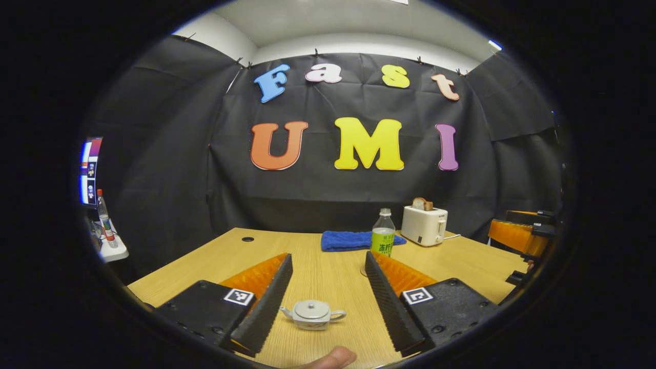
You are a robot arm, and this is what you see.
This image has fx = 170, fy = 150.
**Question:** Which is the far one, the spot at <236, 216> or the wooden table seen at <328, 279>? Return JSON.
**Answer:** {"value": "spot at <236, 216>"}

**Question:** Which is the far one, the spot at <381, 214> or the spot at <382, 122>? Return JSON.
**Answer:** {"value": "spot at <382, 122>"}

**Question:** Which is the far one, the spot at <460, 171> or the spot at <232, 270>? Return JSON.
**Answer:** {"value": "spot at <460, 171>"}

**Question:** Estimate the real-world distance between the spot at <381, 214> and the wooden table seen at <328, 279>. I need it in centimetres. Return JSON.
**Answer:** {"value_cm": 23.0}

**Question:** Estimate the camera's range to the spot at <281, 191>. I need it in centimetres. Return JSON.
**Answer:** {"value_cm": 73.4}

